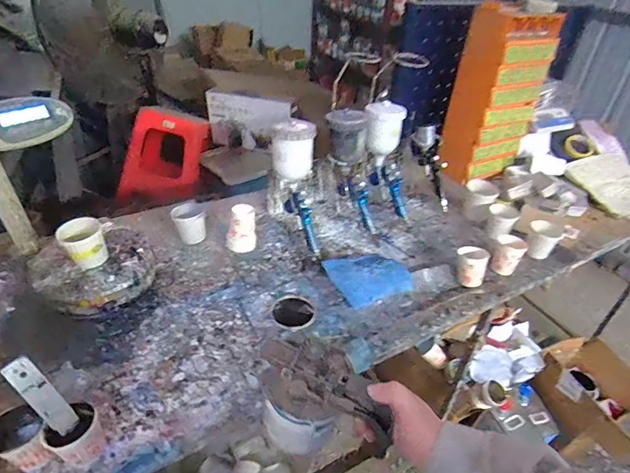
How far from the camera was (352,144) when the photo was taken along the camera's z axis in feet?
3.055

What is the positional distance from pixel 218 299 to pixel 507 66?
89.7cm

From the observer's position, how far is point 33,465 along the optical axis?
57.8 cm

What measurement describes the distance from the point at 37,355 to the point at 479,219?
1000 millimetres

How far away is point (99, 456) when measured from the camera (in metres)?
0.601

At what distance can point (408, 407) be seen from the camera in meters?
0.442

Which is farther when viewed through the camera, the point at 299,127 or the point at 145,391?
the point at 299,127

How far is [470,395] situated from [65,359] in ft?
3.179

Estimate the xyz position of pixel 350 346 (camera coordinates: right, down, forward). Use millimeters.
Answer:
(66, 204, 744)

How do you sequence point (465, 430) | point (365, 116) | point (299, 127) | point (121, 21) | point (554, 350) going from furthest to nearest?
point (121, 21)
point (554, 350)
point (365, 116)
point (299, 127)
point (465, 430)

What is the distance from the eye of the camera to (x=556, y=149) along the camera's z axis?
121.3 cm

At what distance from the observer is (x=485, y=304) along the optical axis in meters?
0.862

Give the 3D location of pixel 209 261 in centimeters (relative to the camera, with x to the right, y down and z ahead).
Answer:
(-23.8, 5.7, 92.8)

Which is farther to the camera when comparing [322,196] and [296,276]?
[322,196]

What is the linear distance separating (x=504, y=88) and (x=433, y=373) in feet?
2.665

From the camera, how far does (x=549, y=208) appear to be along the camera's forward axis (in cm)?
104.8

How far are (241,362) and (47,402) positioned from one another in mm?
286

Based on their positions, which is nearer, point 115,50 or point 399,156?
point 399,156

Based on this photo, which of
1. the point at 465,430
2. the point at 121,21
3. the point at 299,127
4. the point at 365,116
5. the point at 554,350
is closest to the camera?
the point at 465,430

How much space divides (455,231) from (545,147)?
43.7cm

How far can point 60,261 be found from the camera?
805mm

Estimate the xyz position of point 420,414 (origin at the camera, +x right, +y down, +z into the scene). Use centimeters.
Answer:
(11.7, 19.6, 43.8)

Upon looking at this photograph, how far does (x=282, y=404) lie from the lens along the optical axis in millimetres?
480
